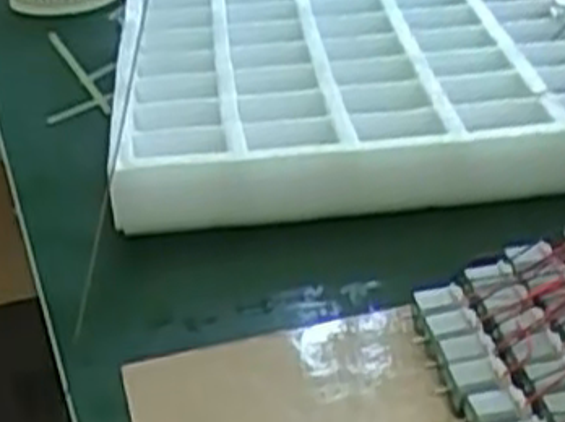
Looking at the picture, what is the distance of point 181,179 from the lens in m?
0.560

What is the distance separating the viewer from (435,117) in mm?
597

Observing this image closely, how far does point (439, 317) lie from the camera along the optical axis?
0.470 m

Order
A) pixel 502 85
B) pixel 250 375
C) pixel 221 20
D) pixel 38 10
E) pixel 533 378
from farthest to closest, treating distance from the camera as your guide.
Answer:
pixel 38 10, pixel 221 20, pixel 502 85, pixel 250 375, pixel 533 378

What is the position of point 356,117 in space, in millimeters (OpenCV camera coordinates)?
(40, -51, 597)

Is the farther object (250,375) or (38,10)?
(38,10)

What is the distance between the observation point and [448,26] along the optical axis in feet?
2.327

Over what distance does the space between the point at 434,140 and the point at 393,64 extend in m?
0.093

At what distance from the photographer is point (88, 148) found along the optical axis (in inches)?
27.12

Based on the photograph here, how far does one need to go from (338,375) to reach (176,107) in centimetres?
21.2

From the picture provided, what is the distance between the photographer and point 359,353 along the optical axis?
479mm

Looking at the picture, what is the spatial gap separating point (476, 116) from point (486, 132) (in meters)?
0.030

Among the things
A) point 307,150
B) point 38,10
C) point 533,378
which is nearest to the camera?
point 533,378

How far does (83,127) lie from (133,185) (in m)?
0.167

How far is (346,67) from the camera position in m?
0.657

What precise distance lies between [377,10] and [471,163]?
199 mm

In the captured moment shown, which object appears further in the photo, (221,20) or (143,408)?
(221,20)

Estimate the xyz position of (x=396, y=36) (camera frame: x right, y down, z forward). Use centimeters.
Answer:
(7.1, -10.8, 67.8)

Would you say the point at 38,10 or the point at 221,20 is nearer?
the point at 221,20

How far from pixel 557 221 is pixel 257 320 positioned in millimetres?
158

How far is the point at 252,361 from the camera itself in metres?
0.487

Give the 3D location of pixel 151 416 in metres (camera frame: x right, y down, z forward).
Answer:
(-0.054, 0.085, 0.453)

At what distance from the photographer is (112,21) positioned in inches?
33.82
